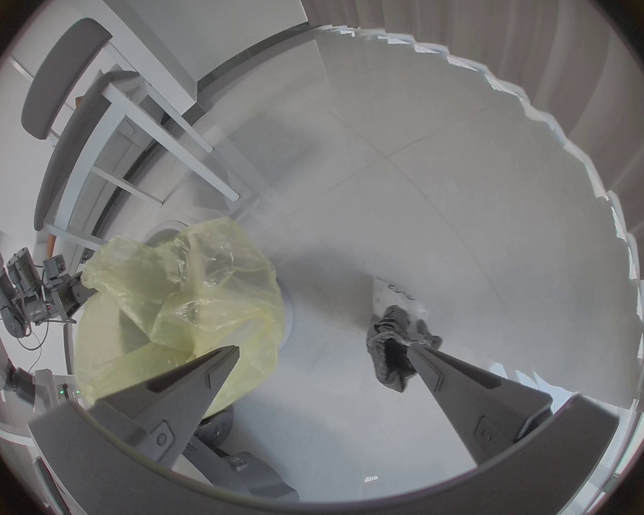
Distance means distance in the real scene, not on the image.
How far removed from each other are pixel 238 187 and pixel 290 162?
18.1 centimetres

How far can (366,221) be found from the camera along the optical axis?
0.374m

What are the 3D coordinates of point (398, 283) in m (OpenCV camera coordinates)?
(0.142, 0.049, 0.327)

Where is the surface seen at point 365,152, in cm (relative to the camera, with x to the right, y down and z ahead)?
(11.1, -26.3, 41.8)

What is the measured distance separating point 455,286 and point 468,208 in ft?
0.559

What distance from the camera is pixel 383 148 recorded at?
1.338 ft

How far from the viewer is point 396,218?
1.174 ft

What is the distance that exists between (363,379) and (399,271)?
8.45 inches

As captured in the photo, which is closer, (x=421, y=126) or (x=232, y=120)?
(x=421, y=126)

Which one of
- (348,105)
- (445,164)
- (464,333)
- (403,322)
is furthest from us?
(348,105)

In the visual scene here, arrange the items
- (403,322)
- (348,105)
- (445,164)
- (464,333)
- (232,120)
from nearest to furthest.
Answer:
1. (403,322)
2. (464,333)
3. (445,164)
4. (348,105)
5. (232,120)

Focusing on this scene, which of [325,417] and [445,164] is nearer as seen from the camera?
[325,417]

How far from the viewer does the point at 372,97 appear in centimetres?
47.0

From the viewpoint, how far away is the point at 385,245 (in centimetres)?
35.1

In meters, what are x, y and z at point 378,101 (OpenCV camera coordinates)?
(0.180, -0.492, 0.458)

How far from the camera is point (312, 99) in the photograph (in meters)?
0.545

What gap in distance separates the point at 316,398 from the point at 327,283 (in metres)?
0.233

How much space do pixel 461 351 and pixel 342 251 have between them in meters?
0.301

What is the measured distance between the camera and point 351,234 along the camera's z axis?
14.79 inches

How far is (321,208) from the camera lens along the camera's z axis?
1.346ft

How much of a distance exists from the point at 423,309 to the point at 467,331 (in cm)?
9.7

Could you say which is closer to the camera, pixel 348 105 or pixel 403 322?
pixel 403 322

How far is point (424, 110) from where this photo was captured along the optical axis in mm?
406
